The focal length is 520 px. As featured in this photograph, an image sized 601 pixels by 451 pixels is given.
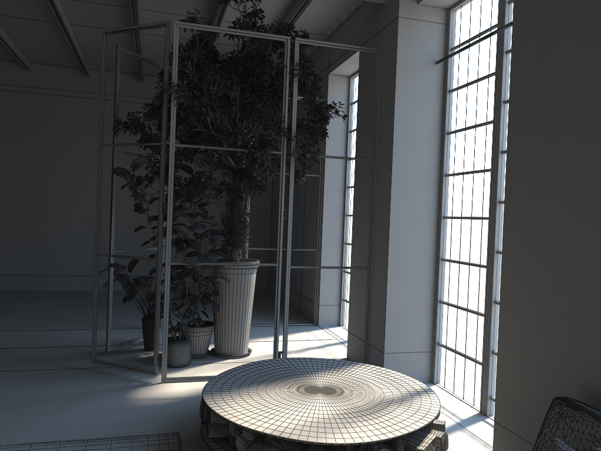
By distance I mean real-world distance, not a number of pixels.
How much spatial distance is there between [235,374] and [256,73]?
326cm

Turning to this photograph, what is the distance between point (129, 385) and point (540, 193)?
3849 millimetres

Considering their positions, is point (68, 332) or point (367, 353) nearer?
point (367, 353)

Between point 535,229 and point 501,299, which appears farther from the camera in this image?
point 501,299

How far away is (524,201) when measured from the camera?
3258 mm

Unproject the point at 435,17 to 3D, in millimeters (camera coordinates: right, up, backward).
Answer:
(1348, 2073, -5187)

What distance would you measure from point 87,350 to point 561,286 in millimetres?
5069

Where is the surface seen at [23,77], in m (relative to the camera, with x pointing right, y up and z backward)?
(-5.22, 2.79, -9.79)

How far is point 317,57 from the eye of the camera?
27.3 feet

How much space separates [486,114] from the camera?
459 centimetres

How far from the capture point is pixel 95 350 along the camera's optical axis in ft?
17.2

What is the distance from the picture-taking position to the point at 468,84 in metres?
4.86

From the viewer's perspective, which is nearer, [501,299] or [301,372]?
[501,299]

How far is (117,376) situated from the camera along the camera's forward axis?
5061 mm

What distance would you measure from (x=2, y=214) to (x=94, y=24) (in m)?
4.30

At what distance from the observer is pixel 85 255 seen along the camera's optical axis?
10171 mm

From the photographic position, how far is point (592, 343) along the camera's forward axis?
2.72m

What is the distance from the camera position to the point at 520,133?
3314 millimetres

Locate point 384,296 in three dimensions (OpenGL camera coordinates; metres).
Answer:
(0.83, -0.71, -5.16)

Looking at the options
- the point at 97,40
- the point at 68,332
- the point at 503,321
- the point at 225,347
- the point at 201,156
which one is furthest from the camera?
the point at 97,40

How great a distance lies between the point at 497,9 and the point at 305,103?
79.2 inches

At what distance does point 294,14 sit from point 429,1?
205 centimetres

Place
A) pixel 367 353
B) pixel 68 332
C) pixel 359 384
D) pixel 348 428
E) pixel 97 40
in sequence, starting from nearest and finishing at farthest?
pixel 348 428 → pixel 359 384 → pixel 367 353 → pixel 68 332 → pixel 97 40
